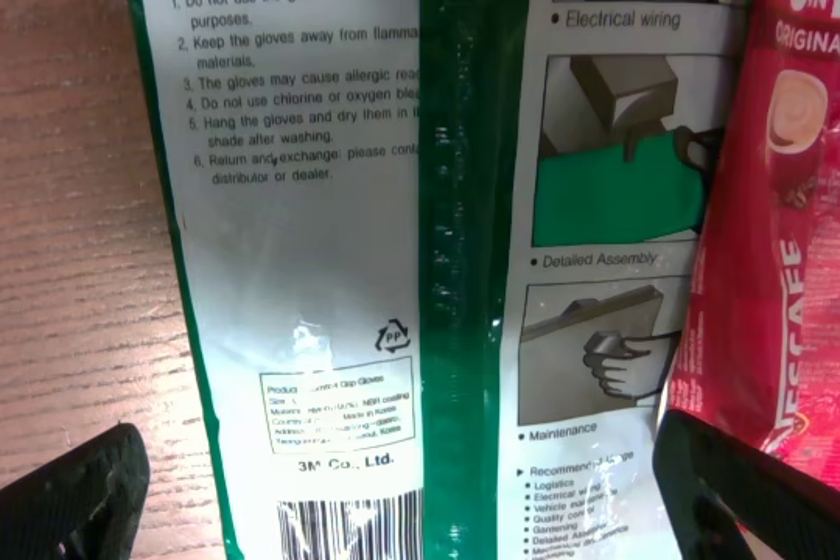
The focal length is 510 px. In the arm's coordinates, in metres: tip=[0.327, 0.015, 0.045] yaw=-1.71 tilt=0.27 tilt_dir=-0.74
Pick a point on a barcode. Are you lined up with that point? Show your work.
Barcode: at (361, 529)
Going straight down, the gripper lands at: (374, 407)
Error right in the image ≈ -0.003 m
Error up in the image ≈ -0.036 m
Image right, in the arm's axes = (cos(yaw), sin(yaw)) = (cos(-1.71), sin(-1.71)) = (-0.139, -0.990)
Image up, in the arm's axes = (-sin(yaw), cos(yaw)) = (0.990, -0.139)
Move = error right · image right + error up · image up = -0.003 · (-0.139, -0.990) + (-0.036) · (0.990, -0.139) = (-0.035, 0.008) m
Target = tip + move = (0.327, 0.015) + (-0.035, 0.008) = (0.292, 0.023) m
Distance to move = √((-0.035)² + 0.008²) = 0.036 m
Lined up (within 0.02 m)? 0.036 ≥ 0.02, so no
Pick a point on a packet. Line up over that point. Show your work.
Packet: at (282, 78)
Going straight down, the gripper lands at: (374, 407)
Error right in the image ≈ -0.018 m
Error up in the image ≈ 0.070 m
Image right, in the arm's axes = (cos(yaw), sin(yaw)) = (cos(-1.71), sin(-1.71)) = (-0.139, -0.990)
Image up, in the arm's axes = (-sin(yaw), cos(yaw)) = (0.990, -0.139)
Move = error right · image right + error up · image up = -0.018 · (-0.139, -0.990) + 0.070 · (0.990, -0.139) = (0.072, 0.008) m
Target = tip + move = (0.327, 0.015) + (0.072, 0.008) = (0.399, 0.023) m
Distance to move = √(0.072² + 0.008²) = 0.072 m
Lined up before moving (within 0.02 m)? 0.072 ≥ 0.02, so no
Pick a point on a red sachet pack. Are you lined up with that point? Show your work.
Red sachet pack: at (784, 364)
Going straight down, the gripper lands at: (374, 407)
Error right in the image ≈ 0.084 m
Error up in the image ≈ 0.015 m
Image right, in the arm's axes = (cos(yaw), sin(yaw)) = (cos(-1.71), sin(-1.71)) = (-0.139, -0.990)
Image up, in the arm's axes = (-sin(yaw), cos(yaw)) = (0.990, -0.139)
Move = error right · image right + error up · image up = 0.084 · (-0.139, -0.990) + 0.015 · (0.990, -0.139) = (0.003, -0.085) m
Target = tip + move = (0.327, 0.015) + (0.003, -0.085) = (0.330, -0.070) m
Distance to move = √(0.003² + (-0.085)²) = 0.085 m
Lined up (within 0.02 m)? 0.085 ≥ 0.02, so no
